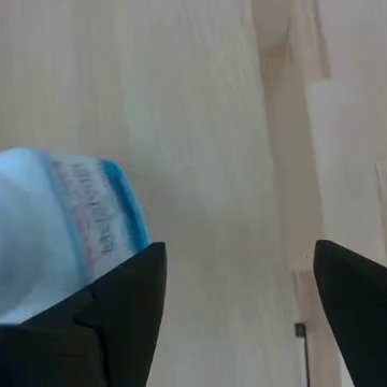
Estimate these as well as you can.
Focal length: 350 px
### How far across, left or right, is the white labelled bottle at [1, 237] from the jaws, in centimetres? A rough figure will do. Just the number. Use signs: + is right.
-6

